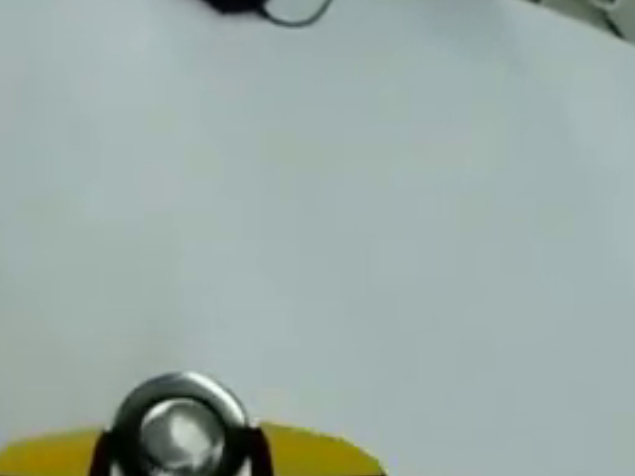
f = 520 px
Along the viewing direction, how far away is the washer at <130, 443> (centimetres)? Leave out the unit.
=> 11.6
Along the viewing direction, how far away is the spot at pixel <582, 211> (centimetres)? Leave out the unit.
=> 36.2
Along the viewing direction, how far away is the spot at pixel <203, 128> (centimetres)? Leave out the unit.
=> 27.1
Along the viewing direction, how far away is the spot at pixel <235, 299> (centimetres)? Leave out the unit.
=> 23.0
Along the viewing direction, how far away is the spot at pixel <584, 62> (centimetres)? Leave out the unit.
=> 50.3
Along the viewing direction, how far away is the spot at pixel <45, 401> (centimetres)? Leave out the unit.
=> 17.8
